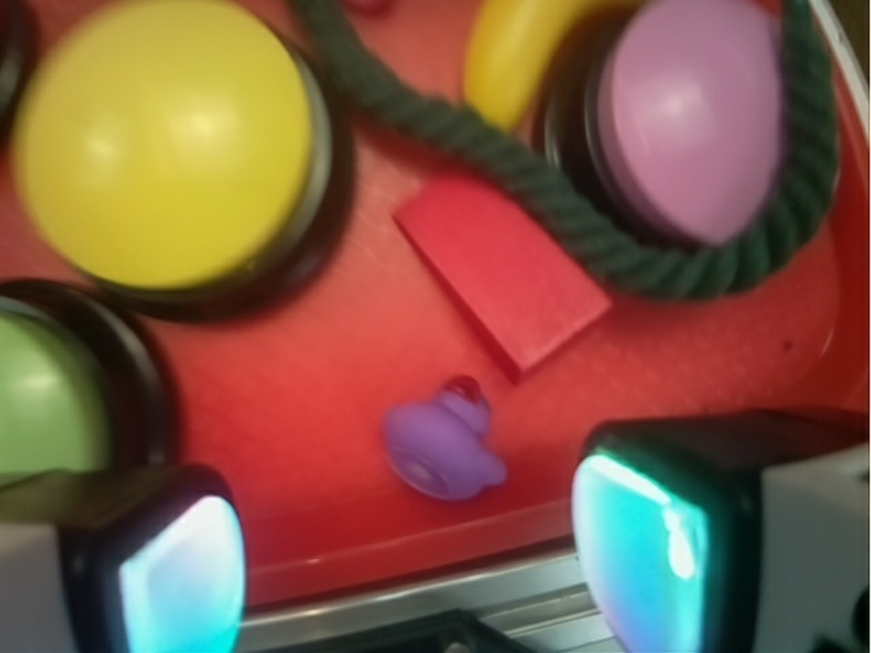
**Question:** From the image, estimate how long the red block really is.
A: 3.0 cm
B: 5.9 cm
**Answer:** B

**Question:** I need the width of the red block.
A: 1.4 cm
B: 0.7 cm
C: 0.3 cm
D: 3.0 cm
**Answer:** D

**Question:** The red tray and the green button: which one is nearer to the camera?
A: the green button
B: the red tray
**Answer:** A

**Question:** Calculate the distance from the green button located at column 52, row 411 to the red tray located at column 289, row 388.
A: 5.8 cm
B: 9.0 cm
**Answer:** A

**Question:** Estimate the distance between the camera and the red block.
A: 5.5 cm
B: 11.6 cm
**Answer:** B

